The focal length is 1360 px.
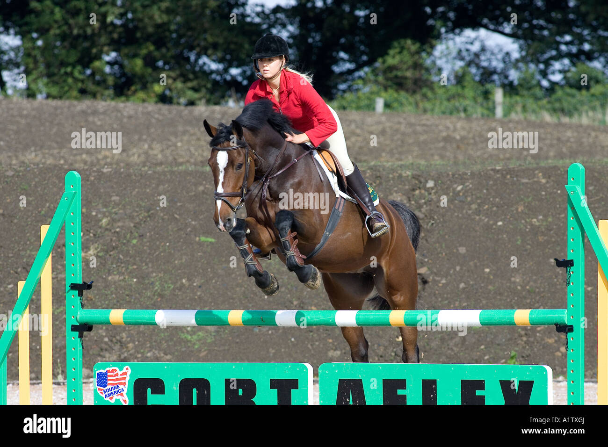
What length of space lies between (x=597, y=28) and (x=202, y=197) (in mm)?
25747

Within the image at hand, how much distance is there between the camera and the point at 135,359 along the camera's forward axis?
668 inches

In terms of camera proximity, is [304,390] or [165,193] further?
[165,193]

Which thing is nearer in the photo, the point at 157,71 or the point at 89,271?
the point at 89,271

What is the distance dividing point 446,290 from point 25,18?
28.7 metres

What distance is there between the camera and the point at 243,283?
62.7 feet

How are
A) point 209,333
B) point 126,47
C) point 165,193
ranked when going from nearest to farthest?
point 209,333, point 165,193, point 126,47

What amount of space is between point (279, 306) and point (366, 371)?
10472 millimetres

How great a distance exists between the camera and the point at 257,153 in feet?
30.5

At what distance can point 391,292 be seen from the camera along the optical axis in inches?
450

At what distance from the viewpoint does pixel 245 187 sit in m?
8.73

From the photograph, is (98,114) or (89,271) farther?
(98,114)

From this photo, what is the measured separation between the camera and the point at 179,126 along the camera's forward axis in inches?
1254

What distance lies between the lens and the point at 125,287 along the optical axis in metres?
19.0

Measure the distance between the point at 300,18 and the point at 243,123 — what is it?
3856cm

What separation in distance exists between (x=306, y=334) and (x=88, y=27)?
2651cm

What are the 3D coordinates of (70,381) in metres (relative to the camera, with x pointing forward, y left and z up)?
(9.20, 1.58, -1.07)

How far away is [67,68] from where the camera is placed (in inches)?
1673

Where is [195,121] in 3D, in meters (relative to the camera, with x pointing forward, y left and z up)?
(32.44, 2.58, 2.43)

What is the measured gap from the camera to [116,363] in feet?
27.6

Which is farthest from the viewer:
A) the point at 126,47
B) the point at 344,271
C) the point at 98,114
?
the point at 126,47

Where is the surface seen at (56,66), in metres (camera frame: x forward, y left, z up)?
(42.50, 7.74, 4.91)

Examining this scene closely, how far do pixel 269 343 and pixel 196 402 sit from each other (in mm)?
9154
